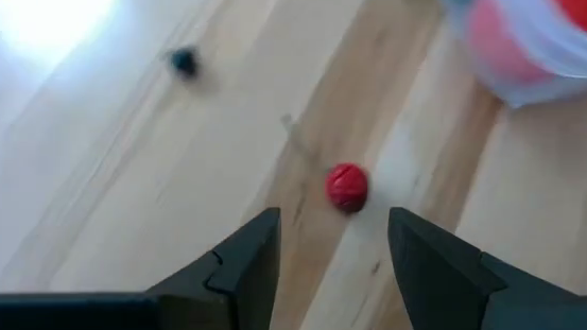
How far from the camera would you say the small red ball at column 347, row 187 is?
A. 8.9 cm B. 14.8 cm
B
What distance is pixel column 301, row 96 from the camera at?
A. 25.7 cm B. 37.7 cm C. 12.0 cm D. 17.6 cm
D
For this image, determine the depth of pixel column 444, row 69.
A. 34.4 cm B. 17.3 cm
B
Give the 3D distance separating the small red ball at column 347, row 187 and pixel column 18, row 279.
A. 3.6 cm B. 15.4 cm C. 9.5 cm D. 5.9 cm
B
